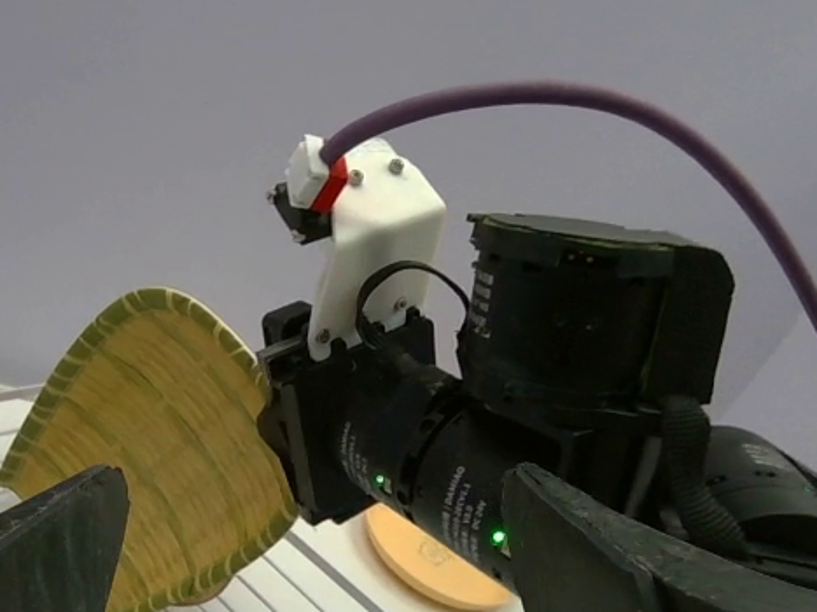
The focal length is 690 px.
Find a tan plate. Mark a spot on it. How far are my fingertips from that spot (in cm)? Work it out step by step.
Where the fingertips would meet: at (313, 477), depth ≈ 14.9 cm
Tan plate: at (424, 563), depth ≈ 77.8 cm
Ahead = object depth − fingertip depth = 77.8 − 14.9 = 62.9 cm
Right of the fingertips ≈ 10.1 cm
Down from the fingertips ≈ 16.7 cm
Distance = √(ahead² + right² + down²) = √(62.9² + 10.1² + 16.7²) = 65.9 cm
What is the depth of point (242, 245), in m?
0.727
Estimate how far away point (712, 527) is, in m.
0.191
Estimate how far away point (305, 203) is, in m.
0.239
